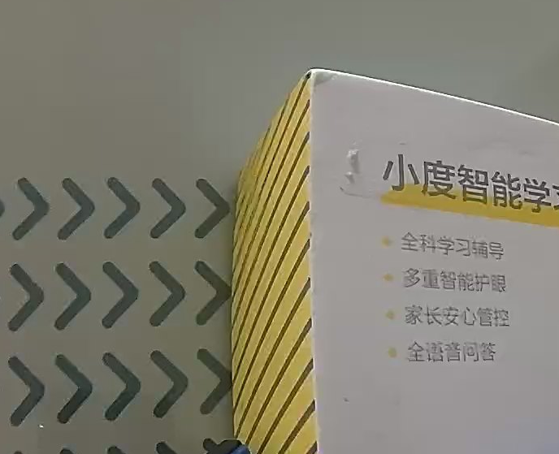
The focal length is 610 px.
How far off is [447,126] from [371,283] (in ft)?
0.15

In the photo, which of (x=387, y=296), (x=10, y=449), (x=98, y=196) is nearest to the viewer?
(x=387, y=296)

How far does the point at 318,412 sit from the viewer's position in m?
0.11

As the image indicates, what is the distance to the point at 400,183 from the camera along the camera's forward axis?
5.31 inches

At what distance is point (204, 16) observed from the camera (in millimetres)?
216

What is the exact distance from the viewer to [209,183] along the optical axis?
198 millimetres

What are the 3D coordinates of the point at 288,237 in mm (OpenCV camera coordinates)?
(2, 2, 138)

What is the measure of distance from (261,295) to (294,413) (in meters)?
0.04

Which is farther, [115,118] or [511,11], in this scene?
[511,11]

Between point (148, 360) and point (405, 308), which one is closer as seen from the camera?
point (405, 308)

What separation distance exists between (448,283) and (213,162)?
0.10m

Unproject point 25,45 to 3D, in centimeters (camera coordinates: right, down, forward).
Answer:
(-9.2, -6.4, 19.3)

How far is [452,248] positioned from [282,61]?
0.12 meters

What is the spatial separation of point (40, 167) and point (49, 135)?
0.01 meters

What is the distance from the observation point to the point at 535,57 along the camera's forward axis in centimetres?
26.3

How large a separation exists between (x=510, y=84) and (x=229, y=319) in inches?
6.42

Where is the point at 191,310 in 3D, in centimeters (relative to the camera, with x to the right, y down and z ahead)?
(-2.8, 2.5, 18.4)

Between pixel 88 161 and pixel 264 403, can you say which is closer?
pixel 264 403

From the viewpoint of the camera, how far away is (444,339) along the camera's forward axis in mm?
127

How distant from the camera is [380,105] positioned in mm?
140

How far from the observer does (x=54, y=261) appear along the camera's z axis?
0.18 m

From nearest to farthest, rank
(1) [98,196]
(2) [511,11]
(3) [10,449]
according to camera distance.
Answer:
(3) [10,449], (1) [98,196], (2) [511,11]

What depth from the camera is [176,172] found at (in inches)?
7.72
